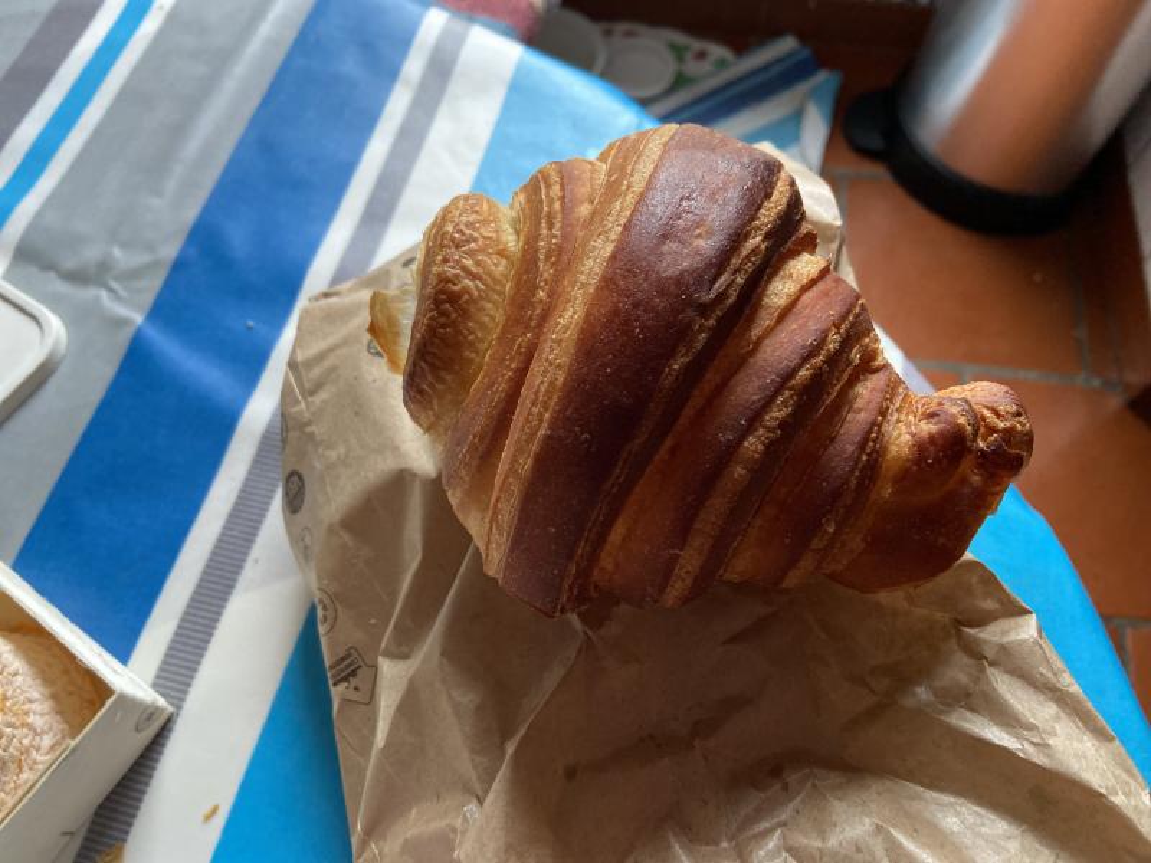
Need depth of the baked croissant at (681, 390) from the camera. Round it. The camera is 28 centimeters from the baked croissant at (681, 390).
